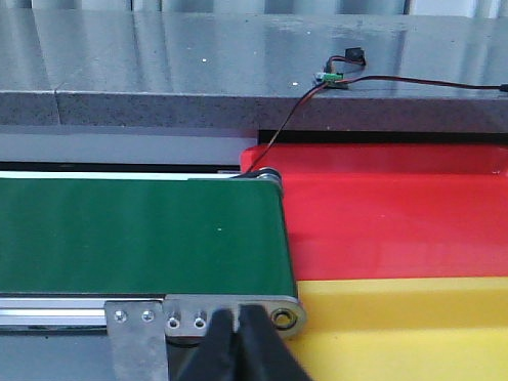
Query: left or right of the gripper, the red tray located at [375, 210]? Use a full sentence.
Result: With the gripper as reference, the red tray located at [375, 210] sits to the right.
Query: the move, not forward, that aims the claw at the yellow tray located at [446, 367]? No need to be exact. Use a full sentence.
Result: The gripper is lined up with the yellow tray located at [446, 367] once it moves 0.13 m right and 0.14 m down.
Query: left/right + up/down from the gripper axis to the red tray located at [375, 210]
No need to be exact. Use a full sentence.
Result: To line the gripper up with the red tray located at [375, 210] in its own frame, it should move 0.14 m right and 0.11 m down.
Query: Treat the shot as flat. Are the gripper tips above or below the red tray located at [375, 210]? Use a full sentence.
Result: The gripper tips appear below the red tray located at [375, 210] in the shot.
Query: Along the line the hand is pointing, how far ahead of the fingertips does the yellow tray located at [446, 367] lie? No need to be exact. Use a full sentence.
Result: The forward offset of the yellow tray located at [446, 367] from the gripper's fingertips along the gripper's axis is 0.18 m.
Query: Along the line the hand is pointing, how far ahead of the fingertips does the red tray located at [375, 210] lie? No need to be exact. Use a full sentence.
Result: Only counting the approach direction, the red tray located at [375, 210] is forward of the fingertip plane by 0.39 m.
